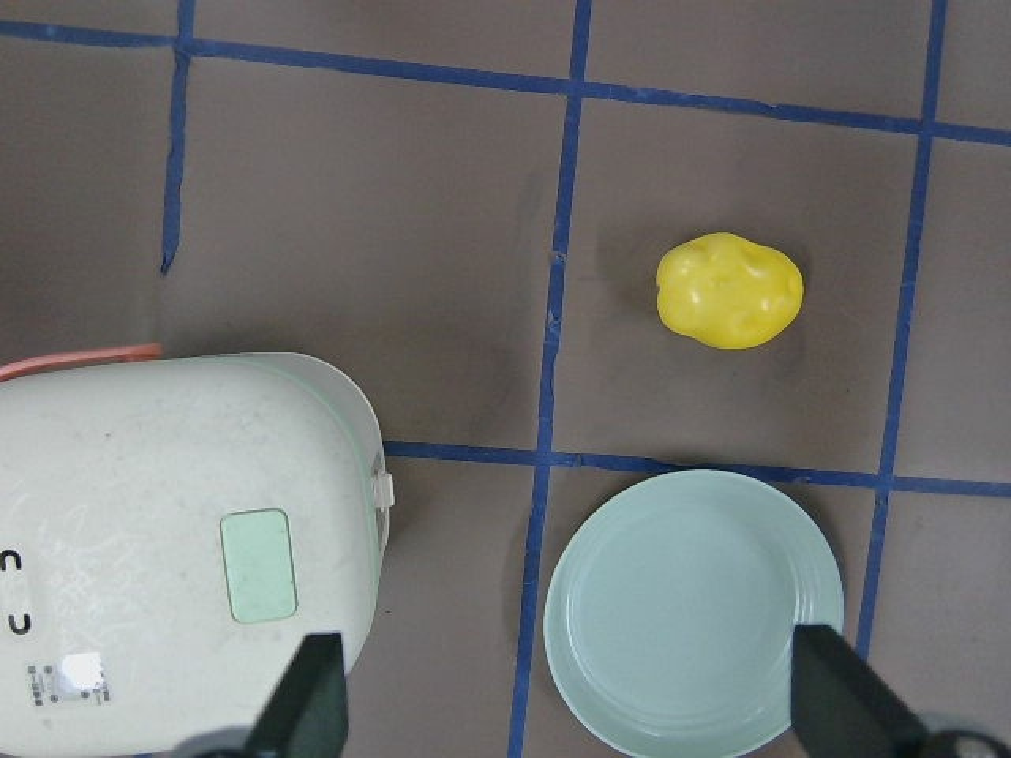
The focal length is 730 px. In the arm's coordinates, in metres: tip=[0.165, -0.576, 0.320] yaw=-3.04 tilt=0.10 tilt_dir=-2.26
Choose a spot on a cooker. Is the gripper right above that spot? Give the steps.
Cooker: at (174, 537)
Spot straight below the gripper: (495, 455)
Offset right in the image ≈ -0.135 m
Offset up in the image ≈ -0.005 m
Image right, in the arm's axes = (cos(yaw), sin(yaw)) = (cos(-3.04), sin(-3.04)) = (-0.995, -0.101)
Image up, in the arm's axes = (-sin(yaw), cos(yaw)) = (0.101, -0.995)
Move = offset right × image right + offset up × image up = -0.135 × (-0.995, -0.101) + (-0.005) × (0.101, -0.995) = (0.134, 0.019) m
Target = tip + move = (0.165, -0.576) + (0.134, 0.019) = (0.299, -0.557) m
Distance to move = √(0.134² + 0.019²) = 0.135 m
Lined up (within 0.02 m)? 0.135 ≥ 0.02, so no
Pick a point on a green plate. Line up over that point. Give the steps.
Green plate: at (694, 616)
Spot straight below the gripper: (495, 455)
Offset right in the image ≈ 0.132 m
Offset up in the image ≈ -0.112 m
Image right, in the arm's axes = (cos(yaw), sin(yaw)) = (cos(-3.04), sin(-3.04)) = (-0.995, -0.101)
Image up, in the arm's axes = (-sin(yaw), cos(yaw)) = (0.101, -0.995)
Move = offset right × image right + offset up × image up = 0.132 × (-0.995, -0.101) + (-0.112) × (0.101, -0.995) = (-0.143, 0.098) m
Target = tip + move = (0.165, -0.576) + (-0.143, 0.098) = (0.022, -0.478) m
Distance to move = √((-0.143)² + 0.098²) = 0.173 m
Already lined up (within 0.02 m)? 0.173 ≥ 0.02, so no
